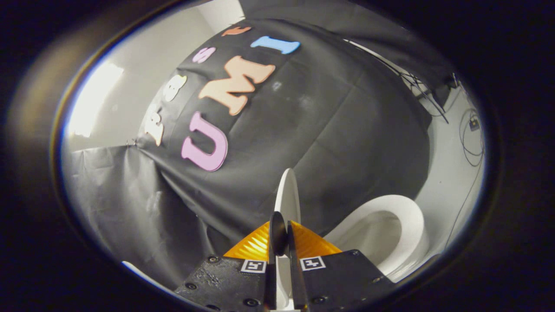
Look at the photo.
From where the picture was taken, pixel (230, 174) is about 637 millimeters away.
Of the two, pixel (240, 172) and pixel (298, 127), the farther is pixel (240, 172).
In this image, the depth of pixel (180, 77) is roughly 660 millimeters.
From the lens, pixel (180, 174) is about 707 millimeters away.
Between pixel (352, 167) and pixel (187, 99), the more distant from the lens is pixel (187, 99).
